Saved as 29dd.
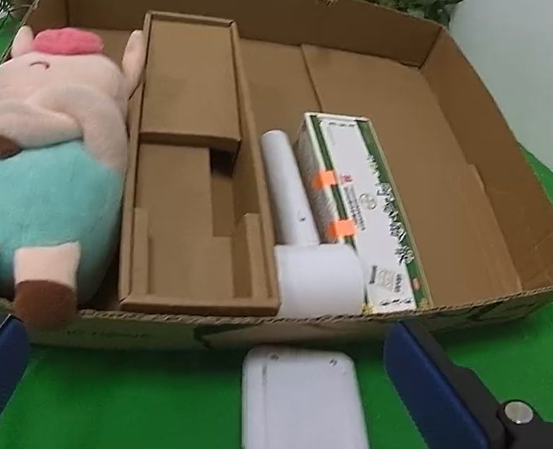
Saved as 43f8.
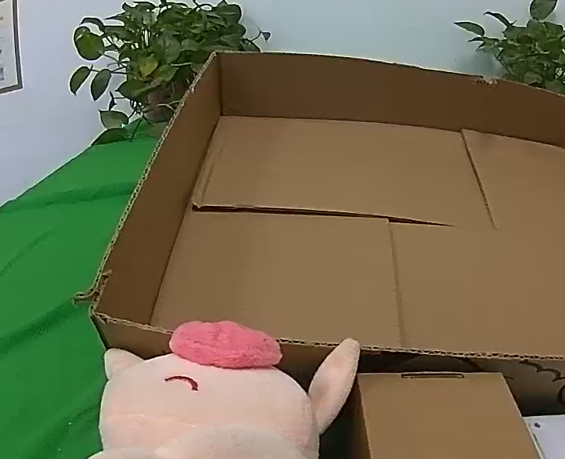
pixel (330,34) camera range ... 47in.
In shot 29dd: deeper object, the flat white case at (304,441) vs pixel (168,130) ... Pixel (168,130).
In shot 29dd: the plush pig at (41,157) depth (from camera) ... 7in.
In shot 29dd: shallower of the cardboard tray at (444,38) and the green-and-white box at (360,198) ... The green-and-white box.
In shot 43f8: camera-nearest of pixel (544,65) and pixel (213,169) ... Pixel (213,169).
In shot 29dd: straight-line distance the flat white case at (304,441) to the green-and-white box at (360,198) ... 7in.
